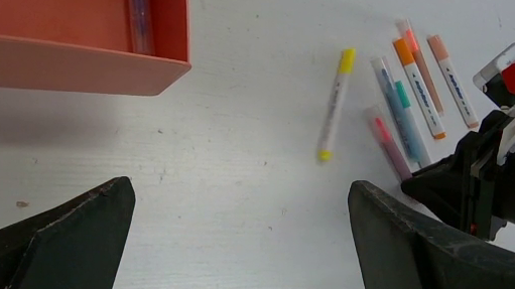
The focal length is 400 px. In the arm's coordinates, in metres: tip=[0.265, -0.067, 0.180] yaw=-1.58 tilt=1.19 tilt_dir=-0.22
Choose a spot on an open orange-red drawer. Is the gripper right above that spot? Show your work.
Open orange-red drawer: pixel (70, 63)
Going straight down, the gripper lands at: (140, 215)
Offset right in the picture ≈ -0.063 m
Offset up in the picture ≈ 0.054 m
Picture right, in the arm's axes = (cos(yaw), sin(yaw)) = (cos(-1.58), sin(-1.58)) = (-0.009, -1.000)
Picture up, in the arm's axes = (-sin(yaw), cos(yaw)) = (1.000, -0.009)
Move = offset right × picture right + offset up × picture up = -0.063 × (-0.009, -1.000) + 0.054 × (1.000, -0.009) = (0.055, 0.063) m
New position = tip + move = (0.265, -0.067) + (0.055, 0.063) = (0.320, -0.004) m
Distance to move = √(0.055² + 0.063²) = 0.084 m
Lined up (within 0.02 m)? 0.084 ≥ 0.02, so no
